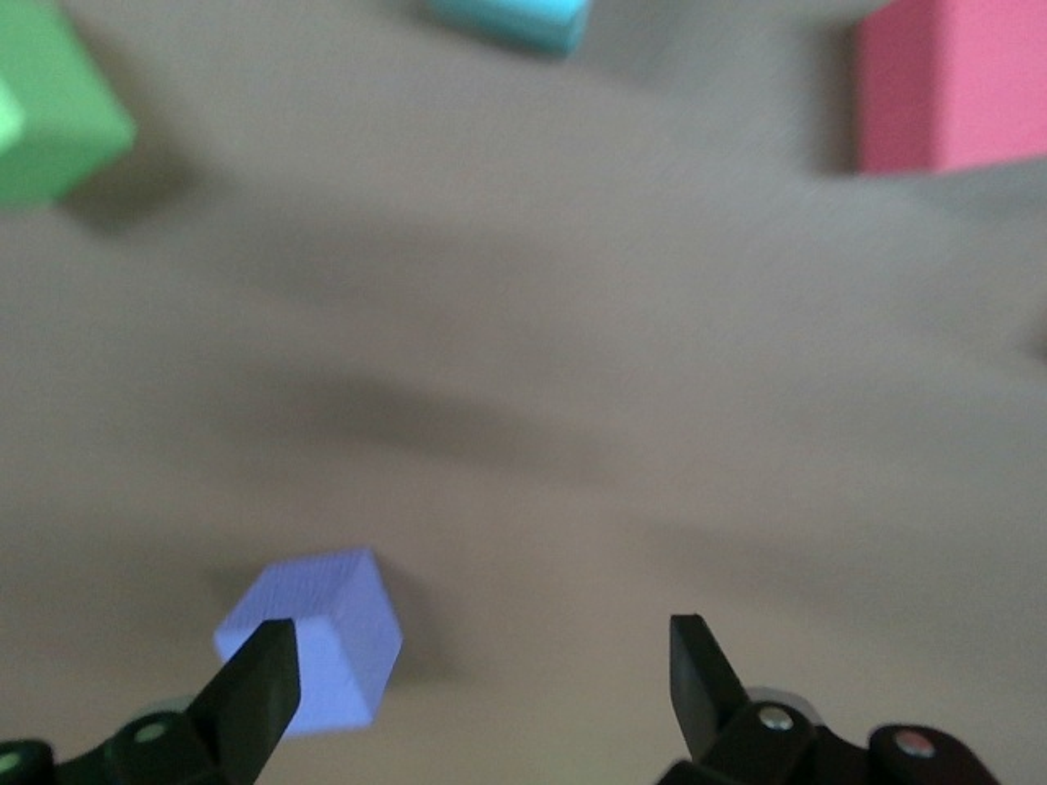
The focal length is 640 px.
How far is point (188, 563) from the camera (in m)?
0.346
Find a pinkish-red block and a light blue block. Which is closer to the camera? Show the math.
Pinkish-red block: pixel (951, 69), depth ≈ 19.6 cm
Light blue block: pixel (332, 592), depth ≈ 30.3 cm
Depths: 19.6 < 30.3
Closer to the camera: pinkish-red block
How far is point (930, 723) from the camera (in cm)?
34.6
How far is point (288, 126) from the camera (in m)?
0.270
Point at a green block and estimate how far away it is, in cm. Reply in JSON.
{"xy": [62, 123], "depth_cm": 24.4}
